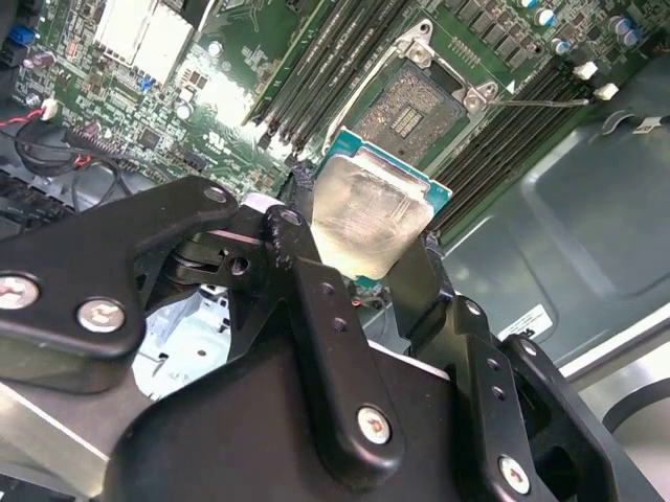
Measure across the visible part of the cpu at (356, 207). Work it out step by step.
True size ≈ 4.1 cm
Opposite edges: (314, 182), (412, 241)
Apparent size = √((412 − 314)² + (241 − 182)²) = 114 px
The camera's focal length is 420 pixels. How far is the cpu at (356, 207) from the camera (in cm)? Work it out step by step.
Distance = focal length × true size / apparent size = 420 × 4.1 / 114 = 15.1 cm
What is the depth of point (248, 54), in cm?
24.9
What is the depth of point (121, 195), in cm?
30.3
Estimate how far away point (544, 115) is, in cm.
26.3
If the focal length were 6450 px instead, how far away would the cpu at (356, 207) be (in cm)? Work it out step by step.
Distance = focal length × true size / apparent size = 6450 × 4.1 / 114 = 232.0 cm
